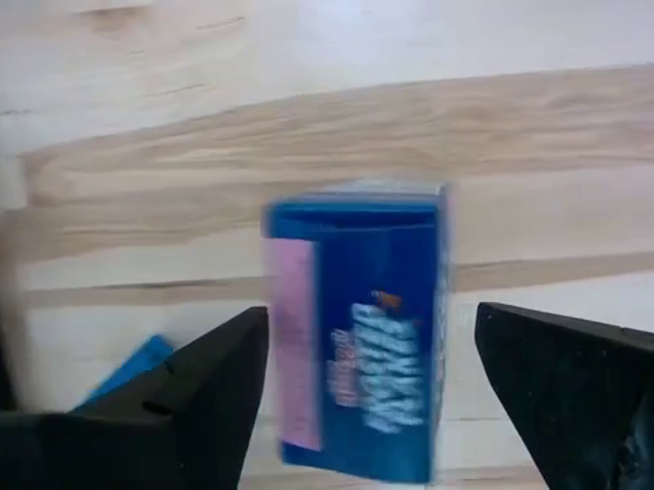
If you stretched a string from the spot at pixel [420, 55] straight to the spot at pixel [540, 119], how long would it be? Use millimetres.
Close to 65 mm.
Give me the range from the camera to the spot at pixel [500, 321]. Use millimetres.
Around 91 mm.
From this vantage point, how far off is the spot at pixel [540, 119]? Use millimetres.
Roughly 210 mm.
Is it the case that the spot at pixel [512, 34] is closer to the camera than the spot at pixel [104, 302]? Return a boolean.
True
Work out how far the spot at pixel [207, 218] is from the camera's viewpoint. Use millimetres.
Roughly 229 mm.
In this picture, how far from the camera is the spot at pixel [337, 101]? Use millimetres.
The camera is 212 mm from the spot at pixel [337, 101].
Need depth of the spot at pixel [420, 55] from the camera. Use millimetres.
About 205 mm.
